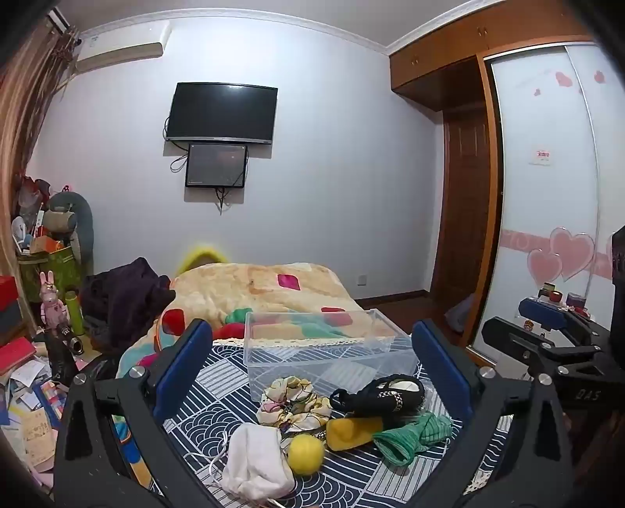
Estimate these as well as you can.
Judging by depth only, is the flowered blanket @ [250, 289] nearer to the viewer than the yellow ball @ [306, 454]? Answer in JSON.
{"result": false}

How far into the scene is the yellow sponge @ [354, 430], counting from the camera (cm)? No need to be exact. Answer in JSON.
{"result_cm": 21}

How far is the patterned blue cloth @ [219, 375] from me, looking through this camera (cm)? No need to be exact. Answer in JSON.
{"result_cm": 32}

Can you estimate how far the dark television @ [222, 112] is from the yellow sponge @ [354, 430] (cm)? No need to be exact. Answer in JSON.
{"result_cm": 167}

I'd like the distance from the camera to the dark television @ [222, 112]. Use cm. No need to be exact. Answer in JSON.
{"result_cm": 129}

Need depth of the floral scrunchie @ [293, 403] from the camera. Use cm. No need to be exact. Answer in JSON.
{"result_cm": 26}

